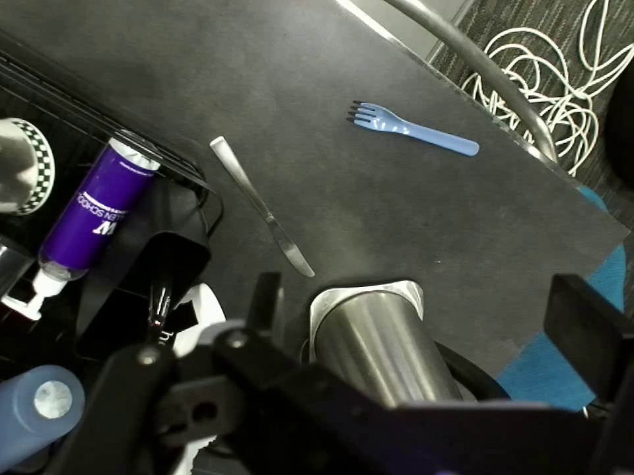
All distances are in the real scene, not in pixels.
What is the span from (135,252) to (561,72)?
1493 millimetres

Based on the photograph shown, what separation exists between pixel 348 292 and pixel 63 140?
37.2cm

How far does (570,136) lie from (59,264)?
1591 mm

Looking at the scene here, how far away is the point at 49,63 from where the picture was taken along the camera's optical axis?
455mm

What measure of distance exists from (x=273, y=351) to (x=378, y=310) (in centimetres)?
52.5

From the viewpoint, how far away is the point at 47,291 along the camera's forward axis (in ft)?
1.530

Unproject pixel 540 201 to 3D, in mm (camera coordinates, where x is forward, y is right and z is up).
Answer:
(648, 302, 49)

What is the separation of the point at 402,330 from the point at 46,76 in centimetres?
47.0

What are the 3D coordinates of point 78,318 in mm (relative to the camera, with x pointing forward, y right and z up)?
(435, -211, -72)

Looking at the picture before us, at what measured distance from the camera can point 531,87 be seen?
1.469 m

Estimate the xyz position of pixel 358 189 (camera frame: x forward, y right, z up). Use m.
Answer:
(0.584, 0.050, 0.058)

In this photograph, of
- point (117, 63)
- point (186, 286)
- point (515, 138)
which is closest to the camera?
point (186, 286)

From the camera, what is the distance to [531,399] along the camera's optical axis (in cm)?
139.1

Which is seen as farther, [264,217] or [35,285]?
[264,217]

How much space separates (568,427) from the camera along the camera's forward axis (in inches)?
3.47

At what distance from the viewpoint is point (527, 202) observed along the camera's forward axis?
0.644 metres

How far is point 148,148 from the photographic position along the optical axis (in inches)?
17.46

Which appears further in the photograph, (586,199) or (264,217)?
(586,199)

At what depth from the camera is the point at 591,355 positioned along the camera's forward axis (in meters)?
0.133

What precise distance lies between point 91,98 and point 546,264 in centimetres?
62.2

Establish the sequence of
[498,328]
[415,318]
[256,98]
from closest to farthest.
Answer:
[256,98]
[415,318]
[498,328]

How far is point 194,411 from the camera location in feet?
0.365
